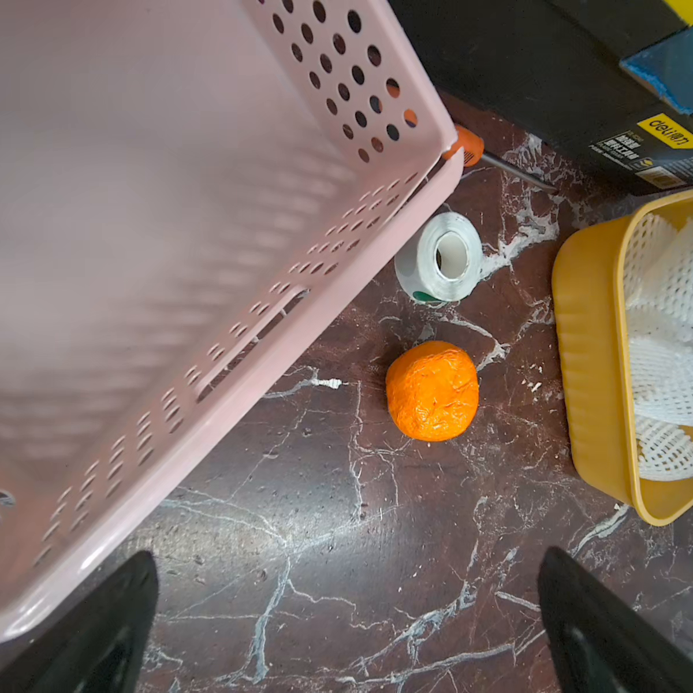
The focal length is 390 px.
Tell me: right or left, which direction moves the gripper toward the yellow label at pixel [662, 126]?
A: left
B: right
B
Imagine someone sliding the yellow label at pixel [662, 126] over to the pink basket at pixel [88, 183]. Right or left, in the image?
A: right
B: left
B
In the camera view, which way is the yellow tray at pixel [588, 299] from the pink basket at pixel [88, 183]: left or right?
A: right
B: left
A
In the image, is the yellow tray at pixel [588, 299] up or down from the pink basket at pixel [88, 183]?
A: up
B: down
B
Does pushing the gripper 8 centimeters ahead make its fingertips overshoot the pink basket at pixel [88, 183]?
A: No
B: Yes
A
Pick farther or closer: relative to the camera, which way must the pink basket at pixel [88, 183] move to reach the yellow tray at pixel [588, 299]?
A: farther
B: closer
A
